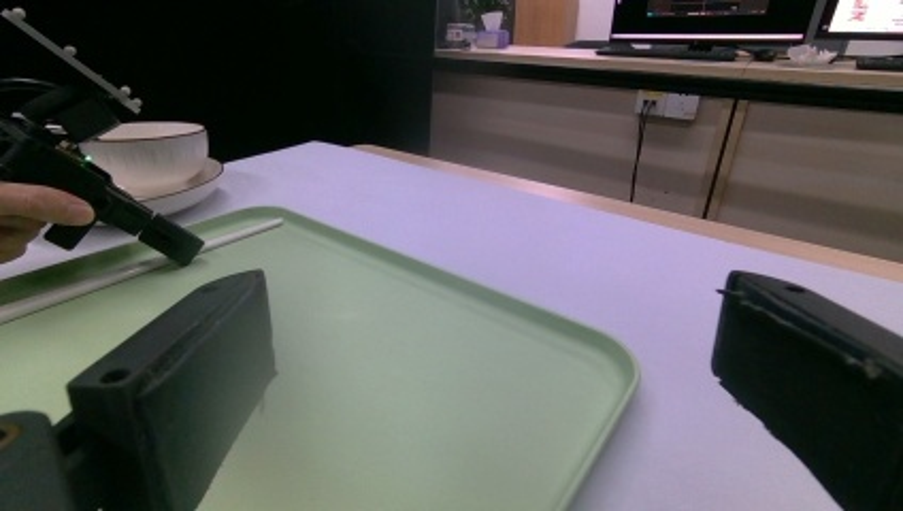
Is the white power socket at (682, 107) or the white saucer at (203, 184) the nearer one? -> Between the white power socket at (682, 107) and the white saucer at (203, 184), the one more in the foreground is the white saucer.
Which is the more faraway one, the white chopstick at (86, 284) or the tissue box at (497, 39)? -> Measured from the camera, the farther of the white chopstick at (86, 284) and the tissue box at (497, 39) is the tissue box.
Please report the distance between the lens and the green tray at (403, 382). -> From the look of it, the green tray at (403, 382) is 25.3 centimeters from the camera.
